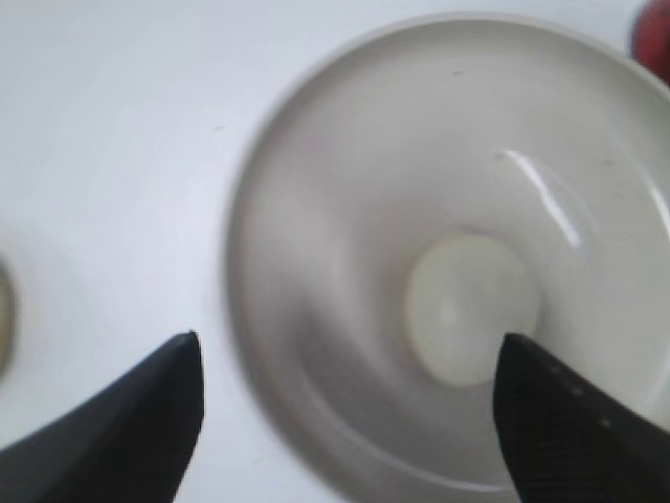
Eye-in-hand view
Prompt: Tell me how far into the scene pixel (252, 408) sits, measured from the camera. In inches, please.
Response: 9.0 inches

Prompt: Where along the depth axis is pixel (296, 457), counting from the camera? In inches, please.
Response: 8.0 inches

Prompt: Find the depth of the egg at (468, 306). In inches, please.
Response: 8.9 inches

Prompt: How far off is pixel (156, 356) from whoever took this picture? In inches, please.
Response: 4.1 inches

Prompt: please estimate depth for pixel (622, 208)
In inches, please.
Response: 8.8 inches

